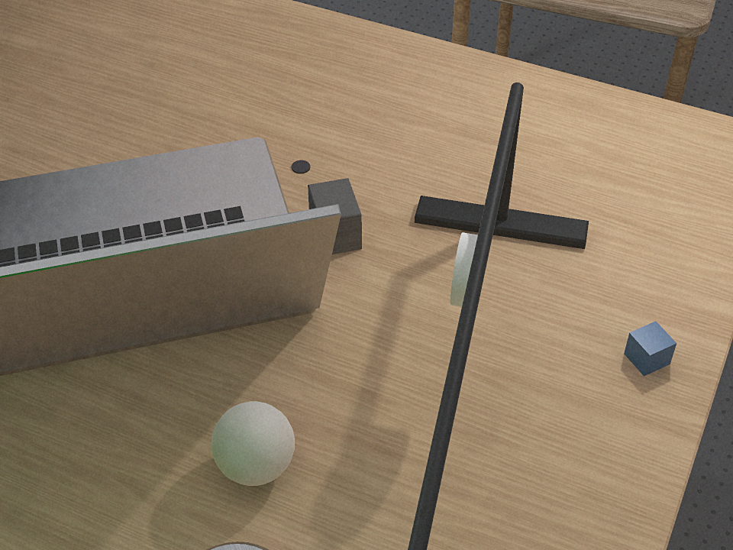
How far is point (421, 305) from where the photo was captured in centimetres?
99.0

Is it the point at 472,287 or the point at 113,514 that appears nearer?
the point at 472,287

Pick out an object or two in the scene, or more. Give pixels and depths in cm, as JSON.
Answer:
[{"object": "cube", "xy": [650, 348], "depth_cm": 92.0}, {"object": "ball", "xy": [253, 443], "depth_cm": 82.0}]

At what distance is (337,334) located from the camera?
0.97 m

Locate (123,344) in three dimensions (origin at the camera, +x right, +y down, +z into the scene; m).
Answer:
(-0.203, 0.058, 0.938)

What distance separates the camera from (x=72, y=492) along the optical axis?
0.86m

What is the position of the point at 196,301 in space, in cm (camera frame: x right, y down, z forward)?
(-13.3, 2.1, 87.9)

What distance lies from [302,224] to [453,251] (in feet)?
0.94

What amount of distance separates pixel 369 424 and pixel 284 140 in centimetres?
36.4

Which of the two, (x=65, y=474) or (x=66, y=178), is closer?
(x=65, y=474)

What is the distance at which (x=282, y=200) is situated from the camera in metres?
1.06

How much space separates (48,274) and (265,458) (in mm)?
206

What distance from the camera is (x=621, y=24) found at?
1.83m

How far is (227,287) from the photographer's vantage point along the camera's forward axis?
0.86 metres

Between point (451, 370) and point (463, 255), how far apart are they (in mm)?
126

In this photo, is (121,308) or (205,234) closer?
(205,234)

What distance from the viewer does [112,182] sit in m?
1.08

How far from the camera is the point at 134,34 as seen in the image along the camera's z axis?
50.07 inches
